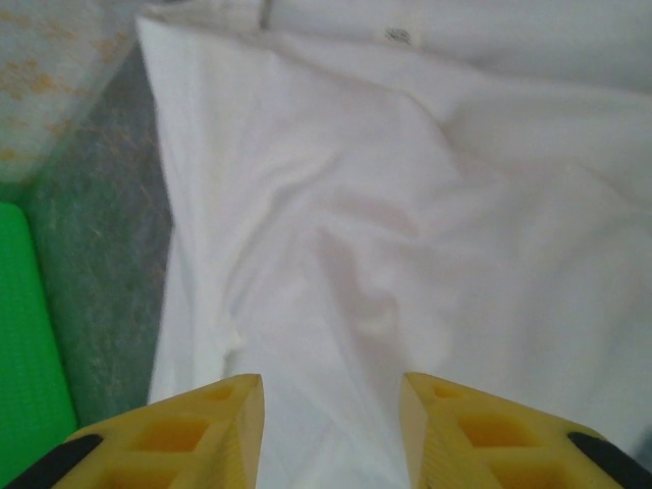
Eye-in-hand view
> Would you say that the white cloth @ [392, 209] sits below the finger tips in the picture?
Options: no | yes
no
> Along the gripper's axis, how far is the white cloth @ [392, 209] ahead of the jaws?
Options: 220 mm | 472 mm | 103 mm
103 mm
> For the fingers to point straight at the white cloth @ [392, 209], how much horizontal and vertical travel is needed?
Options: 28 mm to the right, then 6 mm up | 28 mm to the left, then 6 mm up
28 mm to the right, then 6 mm up
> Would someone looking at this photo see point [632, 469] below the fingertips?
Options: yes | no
yes
